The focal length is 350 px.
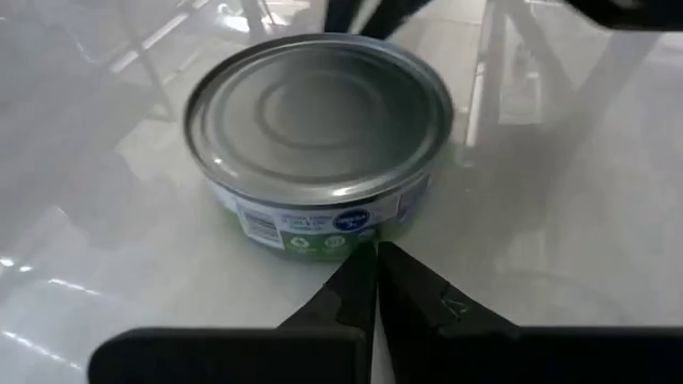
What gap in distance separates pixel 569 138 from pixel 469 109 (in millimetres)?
46

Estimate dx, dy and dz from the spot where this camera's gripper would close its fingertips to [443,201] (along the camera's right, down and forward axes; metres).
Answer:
(0.028, -0.017, 0.023)

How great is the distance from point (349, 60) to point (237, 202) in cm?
6.3

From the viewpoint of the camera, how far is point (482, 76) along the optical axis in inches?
7.22

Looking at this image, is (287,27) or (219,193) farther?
(287,27)

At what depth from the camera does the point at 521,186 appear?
0.137 metres

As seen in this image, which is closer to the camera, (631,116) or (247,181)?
(247,181)

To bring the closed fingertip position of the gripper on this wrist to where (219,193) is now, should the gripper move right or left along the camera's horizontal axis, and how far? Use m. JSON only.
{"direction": "left", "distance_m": 0.046}

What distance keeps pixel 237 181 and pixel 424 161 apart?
51 mm

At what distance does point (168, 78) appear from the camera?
181 mm

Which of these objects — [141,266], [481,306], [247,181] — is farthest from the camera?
[141,266]

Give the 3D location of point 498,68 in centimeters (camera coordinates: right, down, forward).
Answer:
(8.4, -6.9, 18.8)

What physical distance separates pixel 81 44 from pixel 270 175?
0.632ft

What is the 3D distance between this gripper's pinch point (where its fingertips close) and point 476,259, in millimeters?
36

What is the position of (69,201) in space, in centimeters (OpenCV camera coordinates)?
(-10.5, 0.2, 13.1)

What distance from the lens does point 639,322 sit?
0.105 metres

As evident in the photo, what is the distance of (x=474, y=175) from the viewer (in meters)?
0.141

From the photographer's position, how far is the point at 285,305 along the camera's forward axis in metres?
0.108

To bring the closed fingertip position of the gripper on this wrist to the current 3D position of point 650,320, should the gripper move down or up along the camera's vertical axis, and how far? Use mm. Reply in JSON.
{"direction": "down", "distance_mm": 19}

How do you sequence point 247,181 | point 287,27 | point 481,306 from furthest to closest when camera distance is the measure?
1. point 287,27
2. point 247,181
3. point 481,306

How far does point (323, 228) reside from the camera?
9.8cm

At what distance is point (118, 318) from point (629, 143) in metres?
0.211

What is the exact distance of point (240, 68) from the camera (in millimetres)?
117

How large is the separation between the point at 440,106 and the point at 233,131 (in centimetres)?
6.4

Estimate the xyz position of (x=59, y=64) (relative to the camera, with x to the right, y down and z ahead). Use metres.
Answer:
(-0.157, -0.072, 0.188)

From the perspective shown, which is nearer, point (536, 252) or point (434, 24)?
point (536, 252)

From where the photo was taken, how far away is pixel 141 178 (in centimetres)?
13.8
